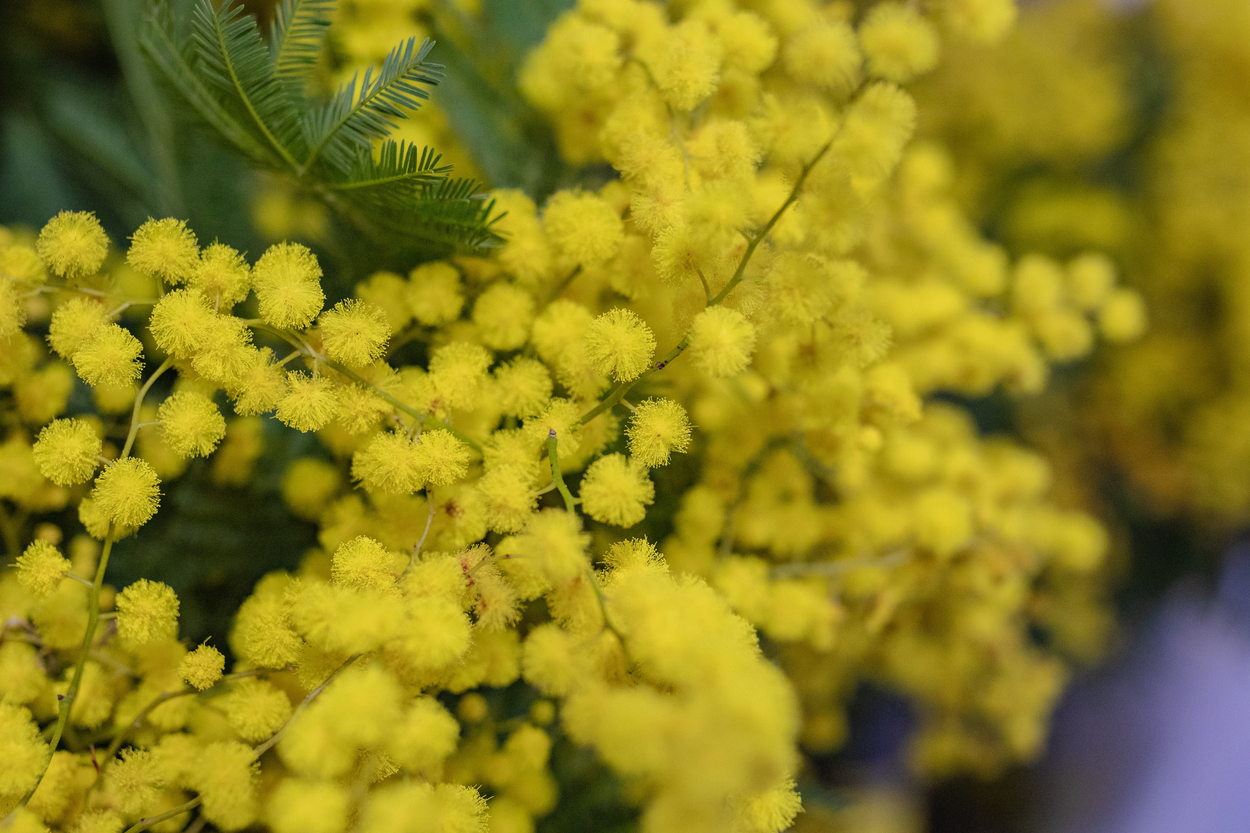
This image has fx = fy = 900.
Depth reading at the fuzzy yellow flower ball at (288, 286)? Use cm. Approx. 7.7 cm.
Work out how far the green stem at (714, 300) is from the camera's viewpoint. Use cm. Approx. 7.6 cm.
does the spot at pixel (524, 131) sit further than 7.7 cm away from the lens
Return a boolean. True
How far away from the viewer does the yellow pompom flower at (686, 64) sit? Use cm. Approx. 8.2 cm.
Say whether the spot at pixel (154, 606) sits closer to the lens than the spot at pixel (726, 465) does. Return a boolean. True
How far away does the spot at pixel (925, 225) sit from the point where this was shot? Use cm. Approx. 12.1 cm.
Taking depth into account, what's the distance between the green stem at (714, 300) and the spot at pixel (524, 131)? Use cm. Approx. 4.6 cm.
